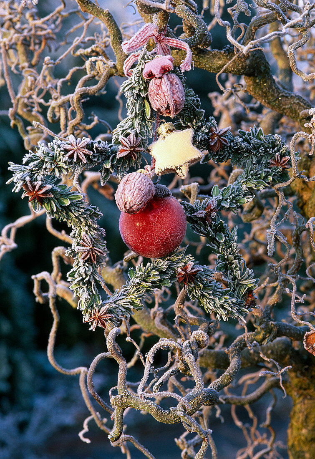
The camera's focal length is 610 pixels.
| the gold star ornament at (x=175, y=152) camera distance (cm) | 56 |
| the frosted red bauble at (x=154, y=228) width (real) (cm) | 6 |
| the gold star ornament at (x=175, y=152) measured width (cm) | 4 |
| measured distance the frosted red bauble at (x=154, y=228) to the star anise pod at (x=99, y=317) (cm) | 10 |
